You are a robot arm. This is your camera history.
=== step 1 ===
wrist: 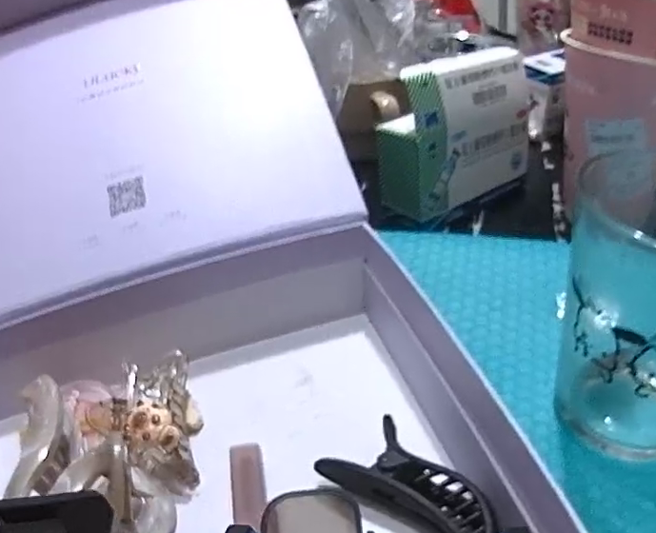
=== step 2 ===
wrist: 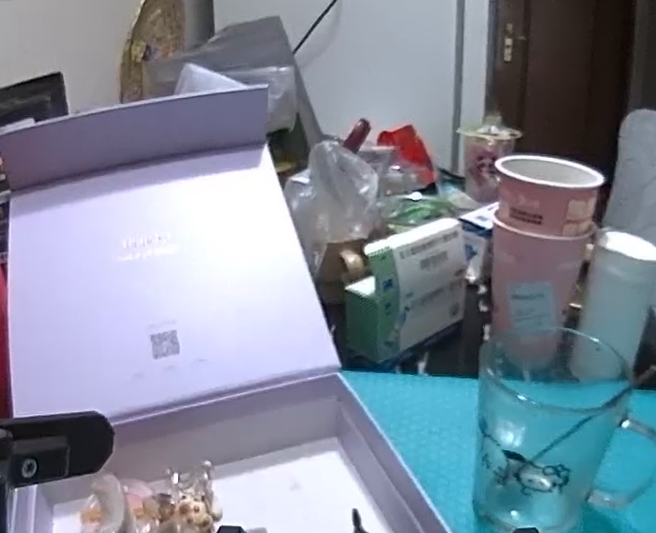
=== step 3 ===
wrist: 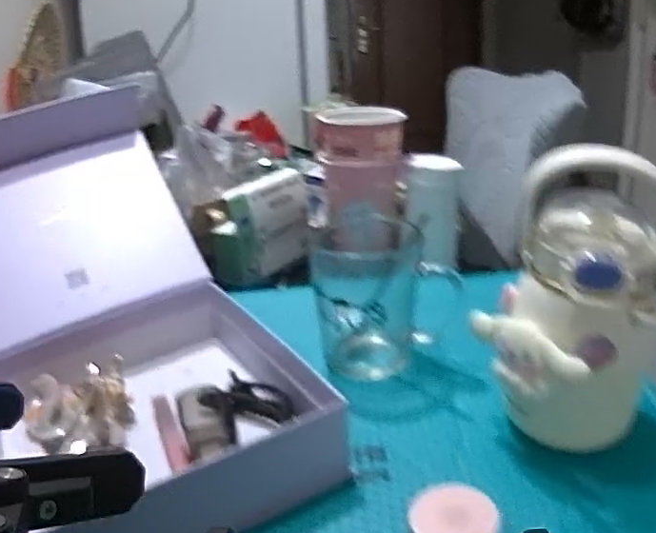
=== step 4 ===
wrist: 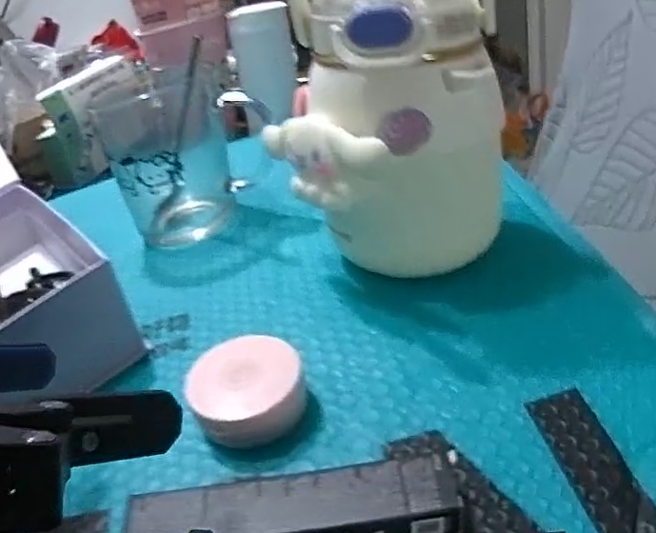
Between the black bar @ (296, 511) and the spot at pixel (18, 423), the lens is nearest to the spot at pixel (18, 423).
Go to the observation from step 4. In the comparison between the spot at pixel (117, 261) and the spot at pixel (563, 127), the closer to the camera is the spot at pixel (117, 261).
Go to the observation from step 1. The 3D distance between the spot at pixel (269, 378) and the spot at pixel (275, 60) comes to 180 mm.
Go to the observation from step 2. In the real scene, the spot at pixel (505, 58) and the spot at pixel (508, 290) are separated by 3574 mm, point to point.
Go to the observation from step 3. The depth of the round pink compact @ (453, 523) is 286 mm.
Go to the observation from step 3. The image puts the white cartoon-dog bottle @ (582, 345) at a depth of 311 mm.
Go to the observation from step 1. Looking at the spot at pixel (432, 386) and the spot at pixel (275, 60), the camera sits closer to the spot at pixel (432, 386).
